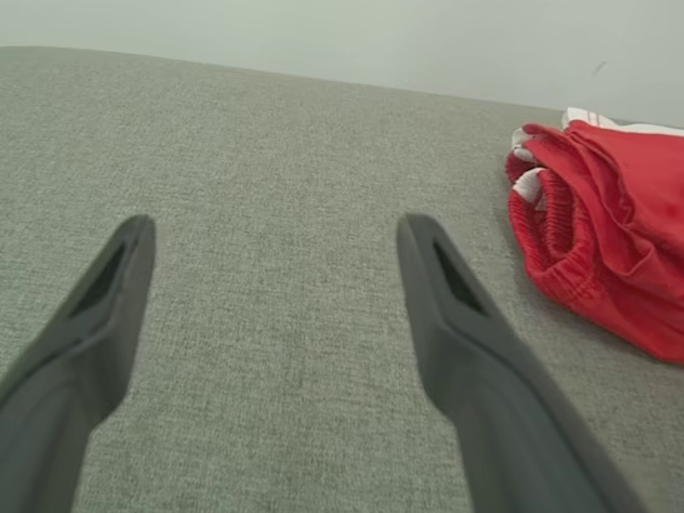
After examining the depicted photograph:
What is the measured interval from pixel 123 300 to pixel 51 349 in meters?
0.013

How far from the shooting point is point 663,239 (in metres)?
0.239

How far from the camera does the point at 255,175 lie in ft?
0.996

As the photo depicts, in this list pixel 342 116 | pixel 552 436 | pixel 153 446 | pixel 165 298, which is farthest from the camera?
pixel 342 116

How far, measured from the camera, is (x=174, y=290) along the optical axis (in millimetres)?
236

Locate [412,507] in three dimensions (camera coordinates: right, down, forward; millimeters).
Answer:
(20, 73, 194)

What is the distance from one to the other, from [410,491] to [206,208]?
14.6 cm

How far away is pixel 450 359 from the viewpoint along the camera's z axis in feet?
0.275

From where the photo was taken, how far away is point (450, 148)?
0.361 metres

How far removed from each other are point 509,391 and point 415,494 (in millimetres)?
134

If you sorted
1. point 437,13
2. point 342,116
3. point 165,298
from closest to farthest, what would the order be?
point 165,298 → point 342,116 → point 437,13

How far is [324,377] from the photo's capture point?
0.220m

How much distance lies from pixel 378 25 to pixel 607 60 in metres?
0.222

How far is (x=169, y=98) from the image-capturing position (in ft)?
1.208

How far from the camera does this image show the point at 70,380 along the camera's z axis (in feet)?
0.242

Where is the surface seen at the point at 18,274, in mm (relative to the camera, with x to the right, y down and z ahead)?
(-128, 8, 229)

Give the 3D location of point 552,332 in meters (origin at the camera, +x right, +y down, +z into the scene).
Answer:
(0.079, 0.028, 0.252)

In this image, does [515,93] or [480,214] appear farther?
[515,93]

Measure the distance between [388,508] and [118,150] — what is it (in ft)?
0.708

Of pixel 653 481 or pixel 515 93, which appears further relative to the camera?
pixel 515 93

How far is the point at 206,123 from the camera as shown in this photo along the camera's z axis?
34.2 centimetres

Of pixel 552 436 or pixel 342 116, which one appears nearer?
pixel 552 436

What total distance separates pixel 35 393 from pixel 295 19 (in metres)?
0.550
